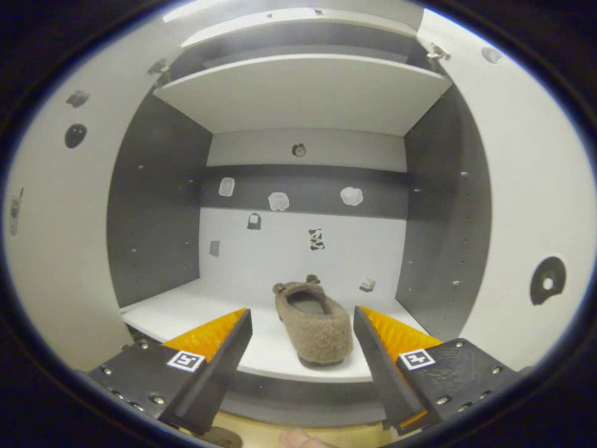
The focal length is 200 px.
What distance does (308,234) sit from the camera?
1.416ft

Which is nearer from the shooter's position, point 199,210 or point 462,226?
point 462,226

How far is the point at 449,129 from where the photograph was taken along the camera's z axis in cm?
18.8

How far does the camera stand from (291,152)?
0.43 meters

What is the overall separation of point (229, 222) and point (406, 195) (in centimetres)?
41.8

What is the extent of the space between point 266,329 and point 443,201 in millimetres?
349

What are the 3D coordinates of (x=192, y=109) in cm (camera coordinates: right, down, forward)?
(-22.6, -27.8, 30.9)

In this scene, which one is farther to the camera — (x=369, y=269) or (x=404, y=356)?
(x=369, y=269)

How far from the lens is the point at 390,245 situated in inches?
16.04

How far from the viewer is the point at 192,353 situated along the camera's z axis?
0.07 m

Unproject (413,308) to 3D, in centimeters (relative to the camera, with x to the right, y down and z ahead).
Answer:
(21.2, 17.6, 29.2)

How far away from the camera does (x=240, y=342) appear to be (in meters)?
0.10

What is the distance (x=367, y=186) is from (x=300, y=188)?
0.15 meters

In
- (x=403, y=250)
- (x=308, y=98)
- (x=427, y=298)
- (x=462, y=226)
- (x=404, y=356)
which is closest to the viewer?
(x=404, y=356)

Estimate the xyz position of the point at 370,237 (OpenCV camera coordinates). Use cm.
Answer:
(15.8, 3.3, 41.4)

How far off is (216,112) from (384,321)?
1.587 ft

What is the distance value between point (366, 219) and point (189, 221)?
1.332 feet

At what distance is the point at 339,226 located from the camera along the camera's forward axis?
0.42 meters

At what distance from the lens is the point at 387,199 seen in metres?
0.40

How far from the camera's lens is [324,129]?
418 mm

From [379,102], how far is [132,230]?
0.50m

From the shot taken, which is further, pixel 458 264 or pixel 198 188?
pixel 198 188

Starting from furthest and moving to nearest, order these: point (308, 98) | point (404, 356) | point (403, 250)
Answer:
point (403, 250) → point (308, 98) → point (404, 356)
